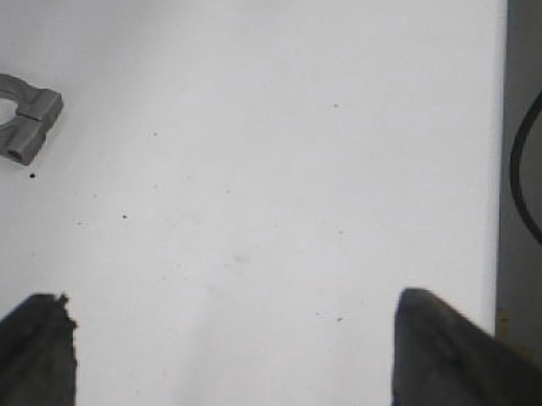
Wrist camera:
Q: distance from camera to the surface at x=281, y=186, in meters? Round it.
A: It's about 0.33 meters away.
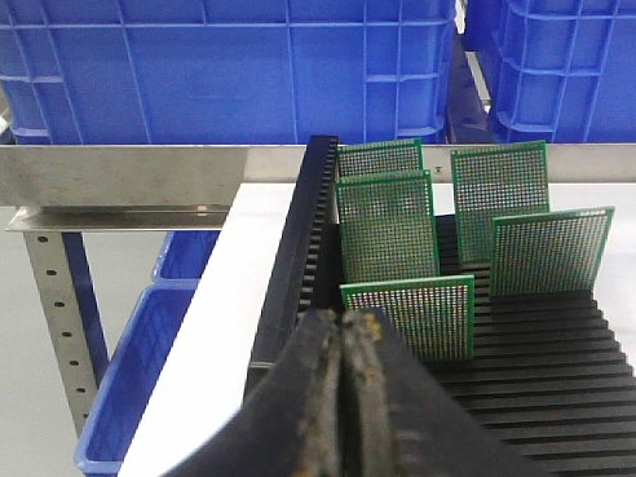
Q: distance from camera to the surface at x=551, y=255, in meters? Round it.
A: It's about 0.35 meters away.
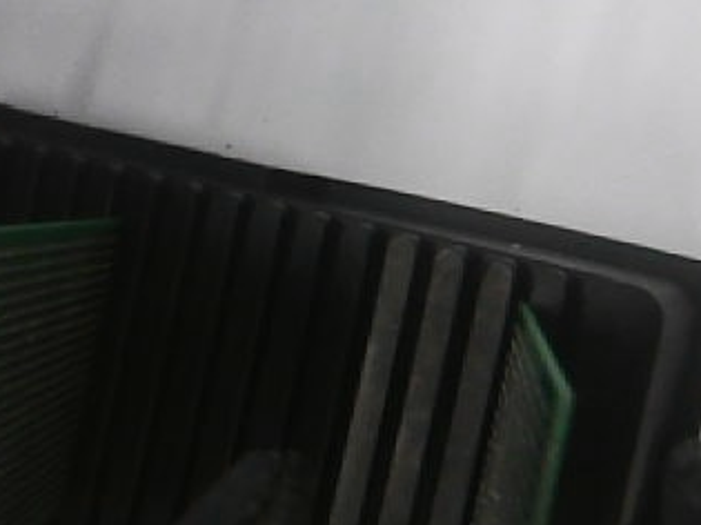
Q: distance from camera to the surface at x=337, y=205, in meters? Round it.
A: It's about 0.23 meters away.
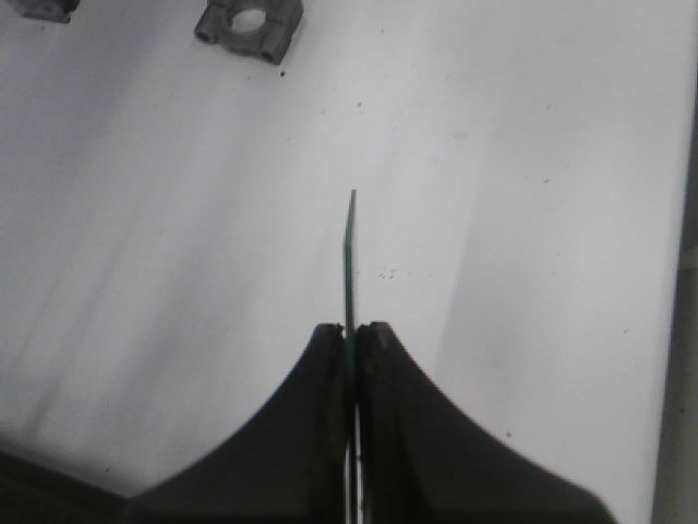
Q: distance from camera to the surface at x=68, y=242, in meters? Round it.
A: It's about 0.27 meters away.
